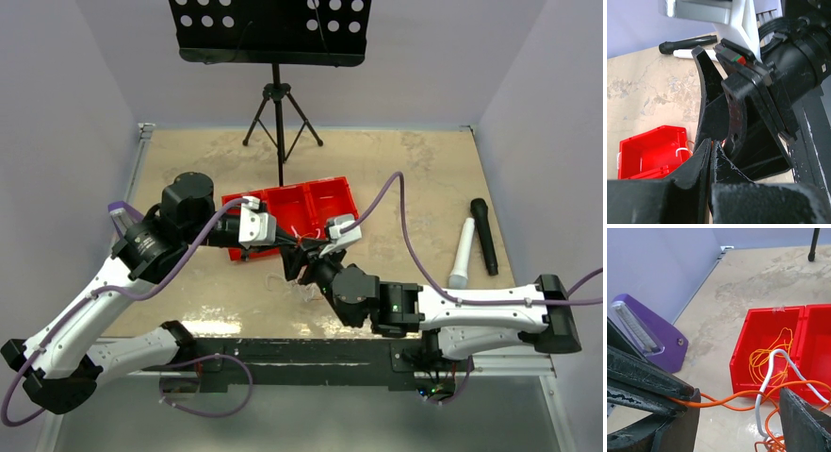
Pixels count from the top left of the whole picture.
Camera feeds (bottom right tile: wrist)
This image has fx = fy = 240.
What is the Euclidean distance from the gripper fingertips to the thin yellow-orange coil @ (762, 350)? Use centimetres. That's about 36.0 cm.
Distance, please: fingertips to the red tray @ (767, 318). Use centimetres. The red tray @ (767, 318) is 37.7 cm away.
